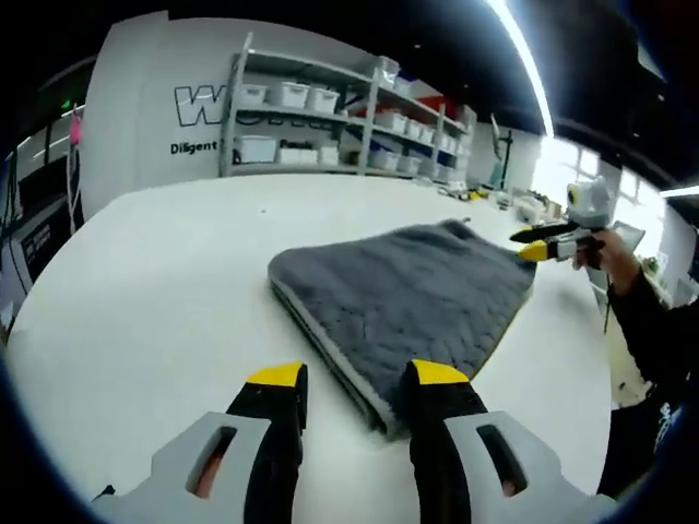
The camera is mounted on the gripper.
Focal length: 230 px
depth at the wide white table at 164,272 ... 7.7 inches
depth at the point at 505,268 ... 10.1 inches
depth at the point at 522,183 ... 167.5 inches
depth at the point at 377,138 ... 128.4 inches
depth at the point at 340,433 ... 3.8 inches
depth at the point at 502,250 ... 12.1 inches
